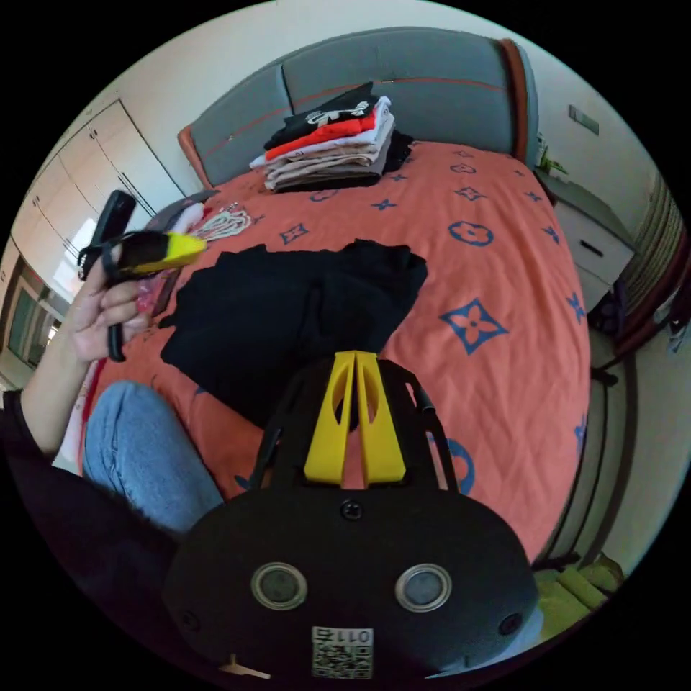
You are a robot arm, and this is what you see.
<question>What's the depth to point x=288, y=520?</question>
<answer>Roughly 0.041m</answer>
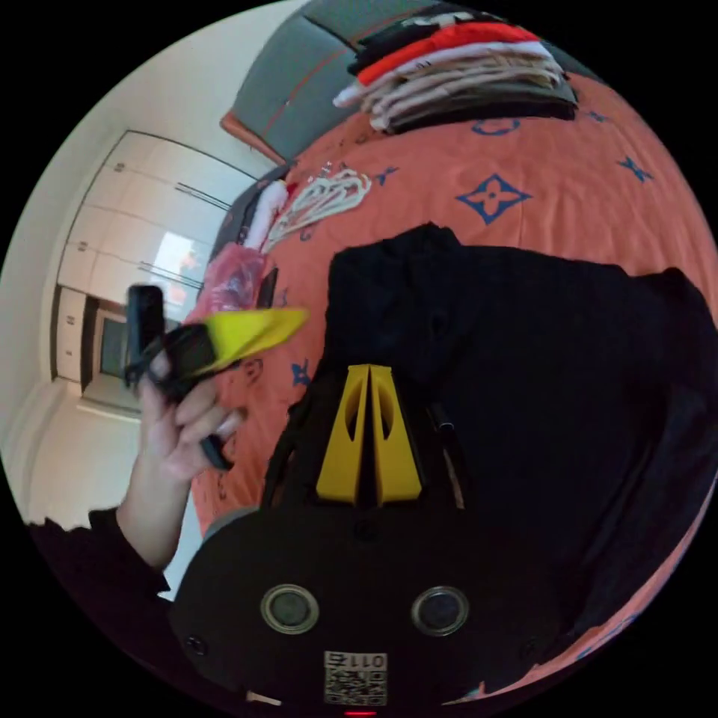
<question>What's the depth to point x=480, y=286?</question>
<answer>Roughly 0.139m</answer>
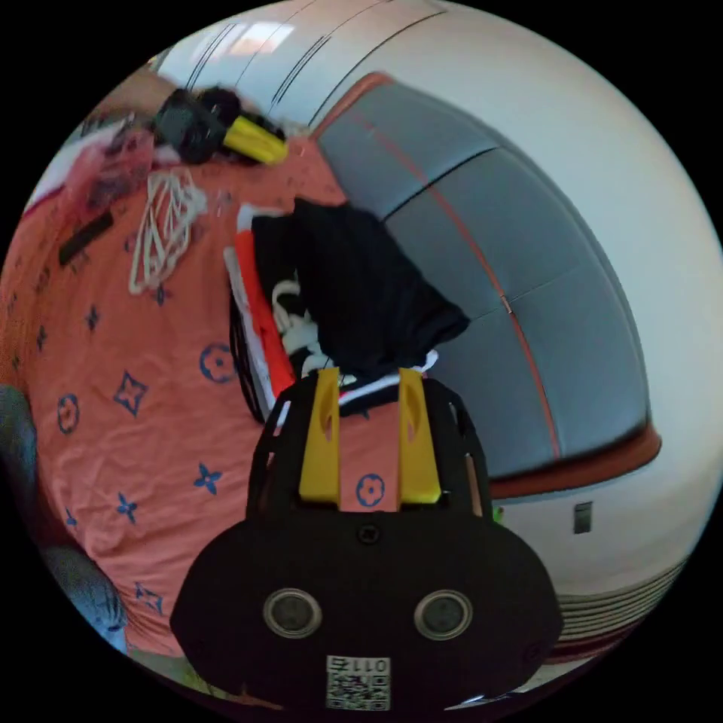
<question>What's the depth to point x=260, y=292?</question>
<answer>Roughly 0.335m</answer>
